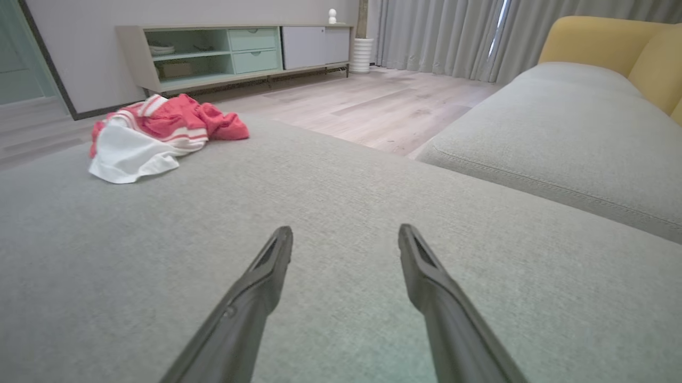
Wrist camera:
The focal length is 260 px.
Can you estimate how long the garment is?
162 mm.
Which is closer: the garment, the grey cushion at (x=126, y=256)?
The grey cushion.
